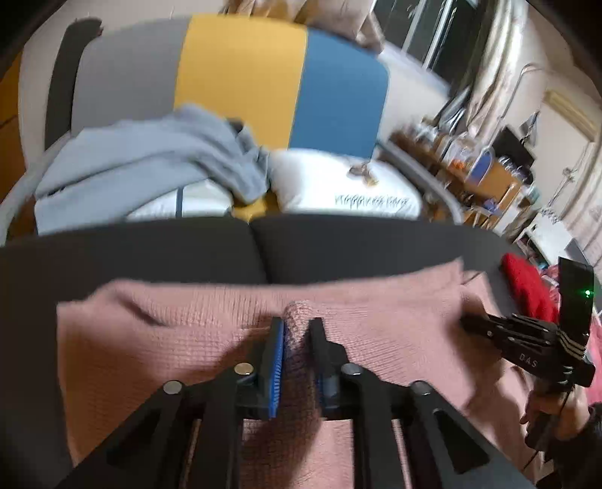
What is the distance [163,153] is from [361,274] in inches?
18.54

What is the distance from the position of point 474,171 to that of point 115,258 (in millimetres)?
1587

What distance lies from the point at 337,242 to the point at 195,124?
508 mm

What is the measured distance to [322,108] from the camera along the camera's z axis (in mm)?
650

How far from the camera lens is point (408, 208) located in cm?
64.6

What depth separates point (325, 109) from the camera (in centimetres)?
65.4

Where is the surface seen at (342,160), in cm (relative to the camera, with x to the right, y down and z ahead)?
(15.7, -34.5, 73.1)

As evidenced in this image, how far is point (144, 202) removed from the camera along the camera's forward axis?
0.37 metres

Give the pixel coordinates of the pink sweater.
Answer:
(180, 338)

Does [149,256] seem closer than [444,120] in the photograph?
Yes

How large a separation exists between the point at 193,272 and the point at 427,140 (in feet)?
4.41

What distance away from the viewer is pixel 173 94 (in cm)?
47.6

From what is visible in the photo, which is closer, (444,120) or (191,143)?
(191,143)

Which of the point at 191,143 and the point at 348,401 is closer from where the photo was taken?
the point at 348,401

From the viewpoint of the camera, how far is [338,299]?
19.4cm

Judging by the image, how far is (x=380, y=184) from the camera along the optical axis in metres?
0.65

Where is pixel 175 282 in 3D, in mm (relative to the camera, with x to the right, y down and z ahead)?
(-115, 21, 199)

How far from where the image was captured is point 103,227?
0.21m
